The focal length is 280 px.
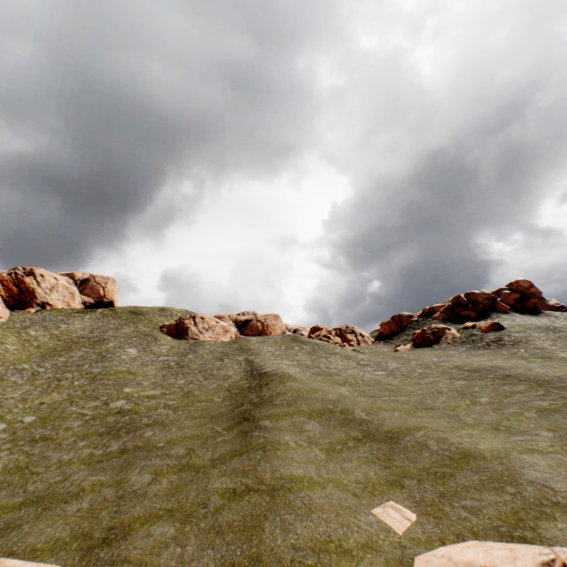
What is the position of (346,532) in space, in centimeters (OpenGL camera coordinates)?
(189, -740, -845)

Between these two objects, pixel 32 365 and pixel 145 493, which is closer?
pixel 145 493

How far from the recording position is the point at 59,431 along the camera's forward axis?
19109mm

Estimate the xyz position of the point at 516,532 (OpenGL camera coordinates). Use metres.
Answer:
(6.72, -7.16, -8.16)

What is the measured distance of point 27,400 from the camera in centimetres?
2394

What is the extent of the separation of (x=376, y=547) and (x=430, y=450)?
249 inches

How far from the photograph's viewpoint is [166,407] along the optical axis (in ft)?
72.5

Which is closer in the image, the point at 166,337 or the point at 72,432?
the point at 72,432

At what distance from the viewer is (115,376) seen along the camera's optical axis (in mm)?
30203

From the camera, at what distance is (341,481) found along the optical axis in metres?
11.2

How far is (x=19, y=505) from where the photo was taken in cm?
1198

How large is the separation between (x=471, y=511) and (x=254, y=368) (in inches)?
875

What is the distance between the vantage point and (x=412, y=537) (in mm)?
8398

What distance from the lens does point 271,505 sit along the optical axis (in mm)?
9562

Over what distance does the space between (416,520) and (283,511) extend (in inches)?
170

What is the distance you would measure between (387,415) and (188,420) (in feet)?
42.1

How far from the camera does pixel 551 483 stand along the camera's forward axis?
32.1 feet

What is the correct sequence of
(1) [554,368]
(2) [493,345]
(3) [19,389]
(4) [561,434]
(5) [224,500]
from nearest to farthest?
(5) [224,500] < (4) [561,434] < (1) [554,368] < (3) [19,389] < (2) [493,345]

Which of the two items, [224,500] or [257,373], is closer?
[224,500]

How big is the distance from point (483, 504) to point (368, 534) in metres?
4.16

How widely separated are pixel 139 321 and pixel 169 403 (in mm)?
46747

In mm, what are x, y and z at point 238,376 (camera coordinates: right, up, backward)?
(-4483, -9276, -28406)

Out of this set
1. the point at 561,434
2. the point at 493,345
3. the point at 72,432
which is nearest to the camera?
the point at 561,434
